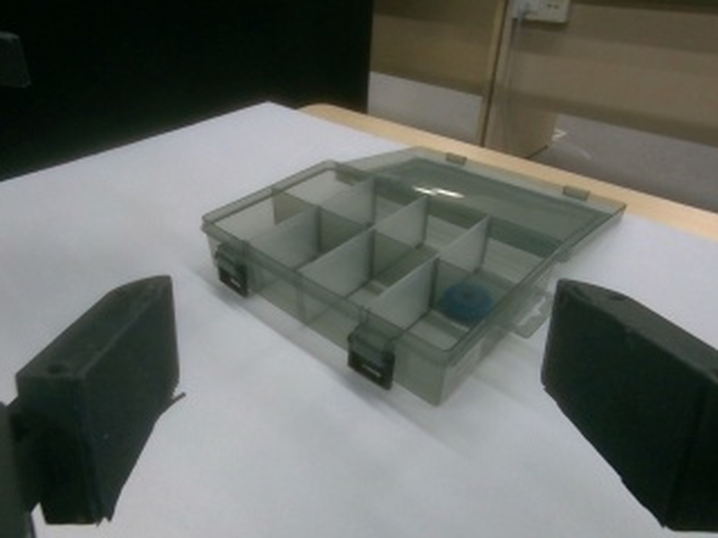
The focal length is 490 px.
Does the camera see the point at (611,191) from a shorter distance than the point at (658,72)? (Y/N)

Y.

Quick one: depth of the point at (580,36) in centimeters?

Roughly 159.3 cm from the viewpoint.

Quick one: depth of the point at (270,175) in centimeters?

About 48.0 cm from the camera.

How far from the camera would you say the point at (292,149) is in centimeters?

Close to 53.9 cm.

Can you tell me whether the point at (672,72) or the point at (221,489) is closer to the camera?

The point at (221,489), by the look of it.

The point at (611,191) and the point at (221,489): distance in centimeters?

~45.5 cm

